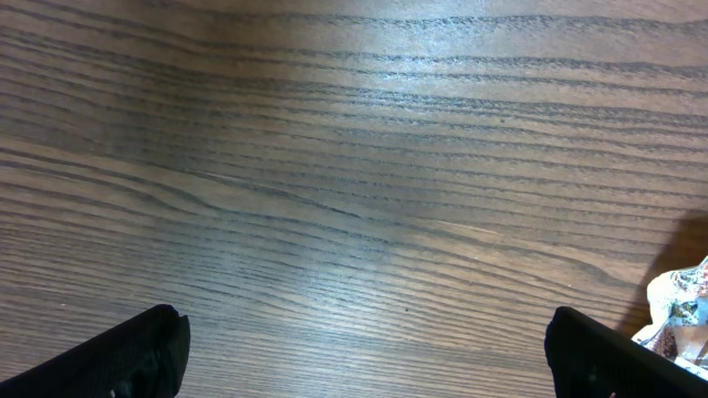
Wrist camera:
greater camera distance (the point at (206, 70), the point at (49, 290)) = point at (49, 290)
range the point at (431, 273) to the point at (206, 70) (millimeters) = 133
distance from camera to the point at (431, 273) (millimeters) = 177
